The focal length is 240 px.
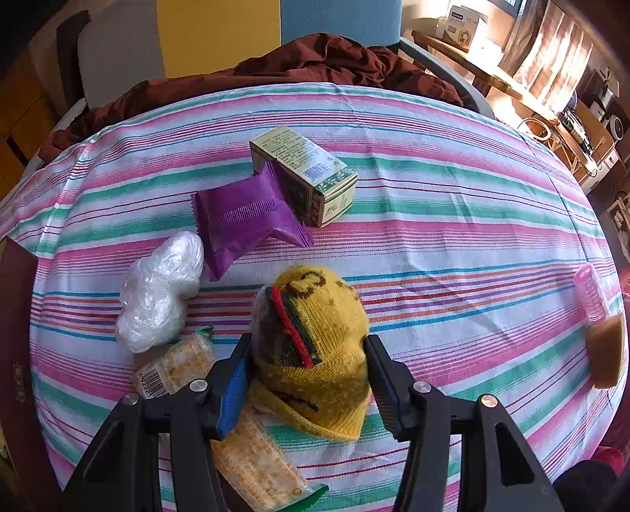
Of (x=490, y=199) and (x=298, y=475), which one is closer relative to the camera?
(x=298, y=475)

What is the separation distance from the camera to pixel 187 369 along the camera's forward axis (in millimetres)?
97

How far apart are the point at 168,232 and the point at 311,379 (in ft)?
0.428

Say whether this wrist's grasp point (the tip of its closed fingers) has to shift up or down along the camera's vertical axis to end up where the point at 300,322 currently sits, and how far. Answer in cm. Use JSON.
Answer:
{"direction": "up", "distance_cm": 1.9}

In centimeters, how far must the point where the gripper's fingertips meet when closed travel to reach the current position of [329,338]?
4.3

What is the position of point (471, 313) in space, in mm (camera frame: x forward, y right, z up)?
(130, 105, -25)

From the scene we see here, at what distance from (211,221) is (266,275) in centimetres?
4.3

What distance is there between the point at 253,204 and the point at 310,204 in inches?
1.44

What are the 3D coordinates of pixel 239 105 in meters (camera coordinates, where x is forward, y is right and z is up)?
(0.201, -0.073, 0.178)

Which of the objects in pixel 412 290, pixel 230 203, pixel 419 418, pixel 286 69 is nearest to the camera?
pixel 419 418

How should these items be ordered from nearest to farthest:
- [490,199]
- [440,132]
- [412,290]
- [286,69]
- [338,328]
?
[338,328]
[412,290]
[490,199]
[440,132]
[286,69]

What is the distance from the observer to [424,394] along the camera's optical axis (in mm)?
68

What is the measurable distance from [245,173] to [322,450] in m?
0.185

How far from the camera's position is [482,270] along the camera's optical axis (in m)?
0.143

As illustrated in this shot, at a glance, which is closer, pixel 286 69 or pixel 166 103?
pixel 166 103

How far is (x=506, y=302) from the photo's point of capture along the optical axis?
0.133 meters

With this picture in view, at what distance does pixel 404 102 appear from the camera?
0.722 feet

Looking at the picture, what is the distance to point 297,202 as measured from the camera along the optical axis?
0.144 meters

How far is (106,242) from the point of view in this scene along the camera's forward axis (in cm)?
13.6

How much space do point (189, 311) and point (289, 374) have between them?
2.85 inches

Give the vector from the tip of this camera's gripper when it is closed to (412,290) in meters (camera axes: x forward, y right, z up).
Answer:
(0.006, 0.060, 0.027)

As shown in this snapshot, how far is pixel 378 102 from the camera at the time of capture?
215 mm

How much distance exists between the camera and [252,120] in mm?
191

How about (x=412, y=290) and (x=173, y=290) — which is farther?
(x=412, y=290)

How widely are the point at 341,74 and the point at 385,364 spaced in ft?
1.466

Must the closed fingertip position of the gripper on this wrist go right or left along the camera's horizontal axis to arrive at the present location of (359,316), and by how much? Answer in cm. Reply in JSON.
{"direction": "right", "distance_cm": 2.0}

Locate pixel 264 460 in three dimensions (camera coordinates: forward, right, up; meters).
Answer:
(0.081, -0.020, -0.081)
